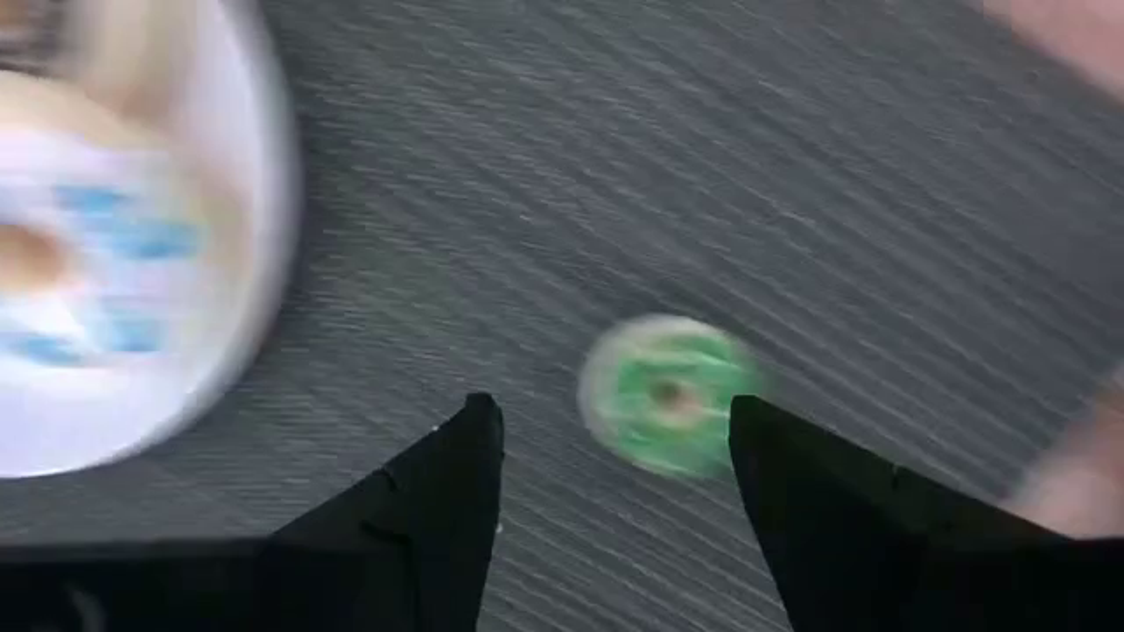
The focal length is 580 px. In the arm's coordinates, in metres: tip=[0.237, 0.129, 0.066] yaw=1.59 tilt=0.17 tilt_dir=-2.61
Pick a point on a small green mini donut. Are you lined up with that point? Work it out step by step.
Small green mini donut: pixel (670, 369)
Spot straight below the gripper: (618, 326)
Gap right in the image: about 0.016 m
Gap up in the image: about -0.009 m
Image right, in the arm's axes = (cos(yaw), sin(yaw)) = (cos(1.59), sin(1.59)) = (-0.019, 1.000)
Image up, in the arm's axes = (-sin(yaw), cos(yaw)) = (-1.000, -0.019)
Move = gap right * image right + gap up * image up = 0.016 * (-0.019, 1.000) + (-0.009) * (-1.000, -0.019) = (0.009, 0.016) m
Goal = tip + move = (0.237, 0.129) + (0.009, 0.016) = (0.246, 0.145) m
Distance to move = sqrt(0.009^2 + 0.016^2) = 0.018 m
Lined up (within 0.02 m)? 0.018 < 0.02, so yes
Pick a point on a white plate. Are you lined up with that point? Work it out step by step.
White plate: pixel (64, 432)
Spot straight below the gripper: (618, 326)
Gap right in the image: about -0.176 m
Gap up in the image: about -0.033 m
Image right, in the arm's axes = (cos(yaw), sin(yaw)) = (cos(1.59), sin(1.59)) = (-0.019, 1.000)
Image up, in the arm's axes = (-sin(yaw), cos(yaw)) = (-1.000, -0.019)
Move = gap right * image right + gap up * image up = -0.176 * (-0.019, 1.000) + (-0.033) * (-1.000, -0.019) = (0.036, -0.175) m
Goal = tip + move = (0.237, 0.129) + (0.036, -0.175) = (0.273, -0.046) m
Distance to move = sqrt(0.036^2 + (-0.175)^2) = 0.179 m
Lined up (within 0.02 m)? 0.179 >= 0.02, so no
